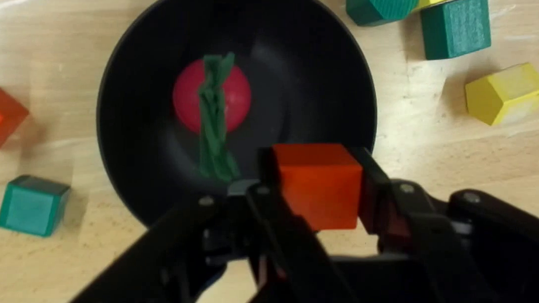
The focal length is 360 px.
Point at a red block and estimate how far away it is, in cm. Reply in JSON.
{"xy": [320, 193], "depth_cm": 14.8}
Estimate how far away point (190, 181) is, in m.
0.275
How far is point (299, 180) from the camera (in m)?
0.146
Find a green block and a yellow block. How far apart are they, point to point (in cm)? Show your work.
Green block: pixel (32, 208), depth ≈ 24.7 cm
Yellow block: pixel (504, 94), depth ≈ 27.9 cm
Gap across the image ≈ 35.2 cm
Depth gap = 27.9 - 24.7 = 3.2 cm
Distance = sqrt(gap across the image^2 + depth gap^2) = sqrt(35.2^2 + 3.2^2) = 35.3 cm
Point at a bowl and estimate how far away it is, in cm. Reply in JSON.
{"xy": [134, 168], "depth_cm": 23.3}
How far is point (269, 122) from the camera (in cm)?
28.3
